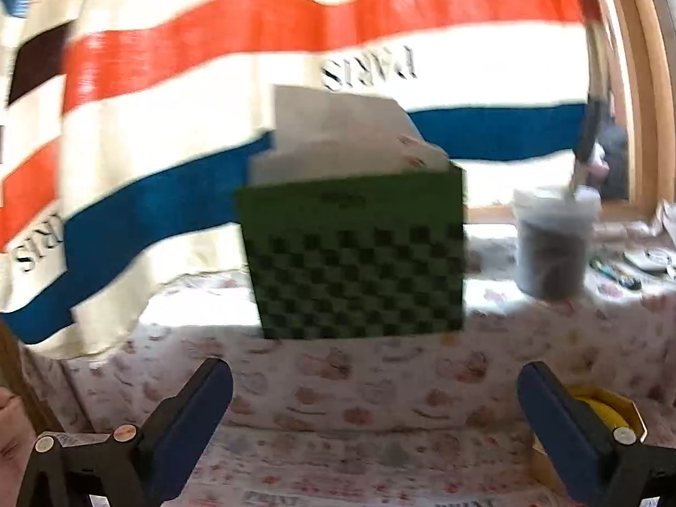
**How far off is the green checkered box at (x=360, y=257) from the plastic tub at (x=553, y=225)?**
Approximately 18.2 centimetres.

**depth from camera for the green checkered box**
Approximately 25.2 centimetres.

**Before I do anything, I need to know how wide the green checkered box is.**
Approximately 16.8 centimetres.

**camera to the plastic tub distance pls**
Approximately 28.1 centimetres.

